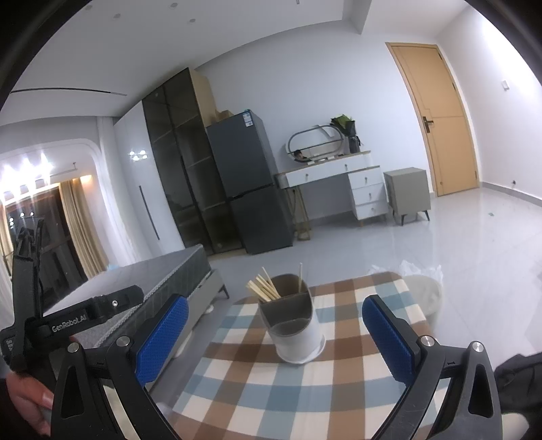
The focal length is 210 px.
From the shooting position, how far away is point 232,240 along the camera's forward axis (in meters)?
2.291

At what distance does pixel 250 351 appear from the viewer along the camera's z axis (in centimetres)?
47.2

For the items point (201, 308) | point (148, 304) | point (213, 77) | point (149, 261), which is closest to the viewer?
point (148, 304)

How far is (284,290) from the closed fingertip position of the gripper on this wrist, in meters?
0.328

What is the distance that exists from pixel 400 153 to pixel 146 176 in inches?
122.65

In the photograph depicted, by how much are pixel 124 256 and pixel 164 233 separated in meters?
0.818

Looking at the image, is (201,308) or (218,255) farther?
(218,255)

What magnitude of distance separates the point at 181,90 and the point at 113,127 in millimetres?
1304

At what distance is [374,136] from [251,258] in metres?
1.930

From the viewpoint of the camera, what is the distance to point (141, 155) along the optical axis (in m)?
2.116

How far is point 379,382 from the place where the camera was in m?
0.281

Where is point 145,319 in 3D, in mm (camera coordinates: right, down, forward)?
(-577, 372, 736)

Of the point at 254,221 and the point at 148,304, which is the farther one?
the point at 254,221

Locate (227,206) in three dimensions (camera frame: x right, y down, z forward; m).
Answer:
(-0.515, -0.305, 2.149)

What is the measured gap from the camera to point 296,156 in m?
2.199

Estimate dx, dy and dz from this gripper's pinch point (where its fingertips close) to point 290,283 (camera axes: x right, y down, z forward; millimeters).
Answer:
(29, 67, 312)

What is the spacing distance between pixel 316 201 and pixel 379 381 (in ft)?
7.461

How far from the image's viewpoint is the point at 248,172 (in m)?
1.878

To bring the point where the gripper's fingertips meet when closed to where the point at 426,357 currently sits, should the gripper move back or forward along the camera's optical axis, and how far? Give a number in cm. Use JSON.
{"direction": "back", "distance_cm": 7.2}

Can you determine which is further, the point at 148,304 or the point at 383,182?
the point at 383,182

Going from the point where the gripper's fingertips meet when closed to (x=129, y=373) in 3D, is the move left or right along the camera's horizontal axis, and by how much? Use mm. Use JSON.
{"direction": "left", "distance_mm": 55}

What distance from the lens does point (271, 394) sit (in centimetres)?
33.3

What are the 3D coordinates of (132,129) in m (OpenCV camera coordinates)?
(-1.886, -1.392, 2.005)

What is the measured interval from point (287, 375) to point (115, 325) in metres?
0.696

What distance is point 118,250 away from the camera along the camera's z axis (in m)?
2.515

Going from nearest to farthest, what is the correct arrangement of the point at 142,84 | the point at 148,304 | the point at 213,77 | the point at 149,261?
the point at 148,304, the point at 149,261, the point at 142,84, the point at 213,77

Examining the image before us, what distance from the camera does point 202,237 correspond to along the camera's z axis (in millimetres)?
2338
